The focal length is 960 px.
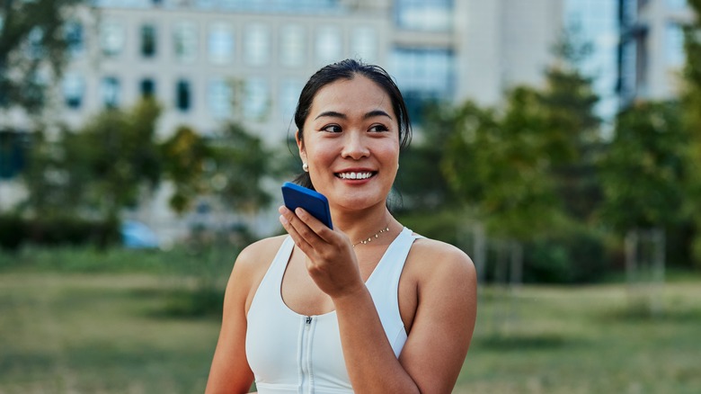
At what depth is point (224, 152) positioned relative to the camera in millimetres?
18281

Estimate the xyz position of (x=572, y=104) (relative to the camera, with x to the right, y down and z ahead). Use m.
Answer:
(8.51, -3.54, 36.75)

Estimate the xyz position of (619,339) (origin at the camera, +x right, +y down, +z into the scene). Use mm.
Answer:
(3985, 2109, 14164)

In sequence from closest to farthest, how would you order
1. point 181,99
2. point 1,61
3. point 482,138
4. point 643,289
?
1. point 1,61
2. point 482,138
3. point 643,289
4. point 181,99

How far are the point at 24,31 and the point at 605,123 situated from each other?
92.5ft

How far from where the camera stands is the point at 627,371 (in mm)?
11172

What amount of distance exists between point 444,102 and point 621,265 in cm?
1064

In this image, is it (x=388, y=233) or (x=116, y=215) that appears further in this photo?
(x=116, y=215)

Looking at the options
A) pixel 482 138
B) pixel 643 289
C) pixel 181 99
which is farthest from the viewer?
pixel 181 99

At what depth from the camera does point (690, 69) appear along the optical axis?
1213 centimetres

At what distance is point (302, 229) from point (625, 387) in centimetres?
928

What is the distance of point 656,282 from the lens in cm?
2147

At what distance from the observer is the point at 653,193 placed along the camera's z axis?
1603 cm

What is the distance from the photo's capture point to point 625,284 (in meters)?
23.8

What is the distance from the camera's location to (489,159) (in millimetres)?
14570

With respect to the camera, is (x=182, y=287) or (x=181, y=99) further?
(x=181, y=99)

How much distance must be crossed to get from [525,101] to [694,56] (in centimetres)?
333

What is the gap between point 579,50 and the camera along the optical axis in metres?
40.6

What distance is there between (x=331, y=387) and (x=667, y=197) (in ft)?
50.5

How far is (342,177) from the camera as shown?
5.82 feet

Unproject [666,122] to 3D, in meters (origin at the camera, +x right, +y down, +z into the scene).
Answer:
(5.40, -1.27, 16.36)

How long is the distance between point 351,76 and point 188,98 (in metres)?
45.6

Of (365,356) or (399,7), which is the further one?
(399,7)
